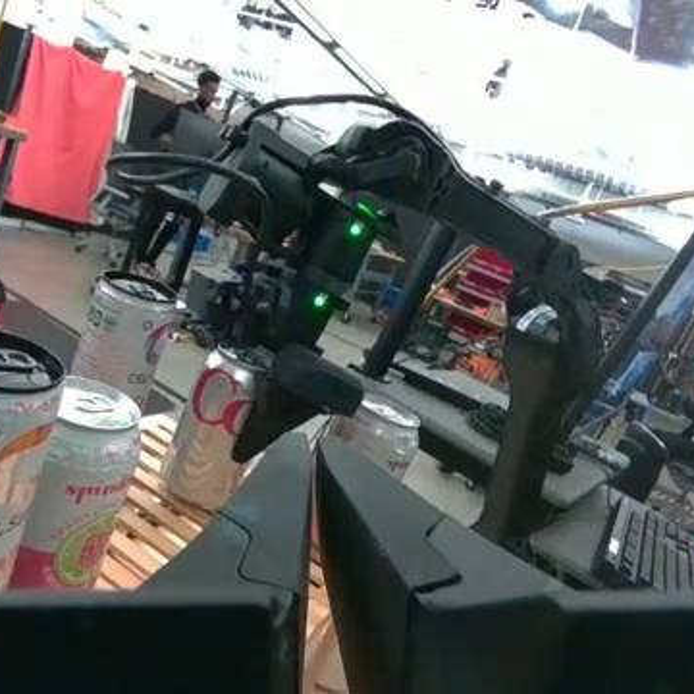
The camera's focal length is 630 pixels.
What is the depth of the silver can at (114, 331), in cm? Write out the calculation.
Physical span ≈ 5.4 cm
Edges: (87, 321), (163, 350)
Span in pixels = √((163 - 87)² + (350 - 321)²) = 81 px
Depth = focal length × physical span / span in pixels = 630 × 5.4 / 81 = 42.0 cm
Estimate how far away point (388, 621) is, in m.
0.07
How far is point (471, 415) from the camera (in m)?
1.18
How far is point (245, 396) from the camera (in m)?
0.43
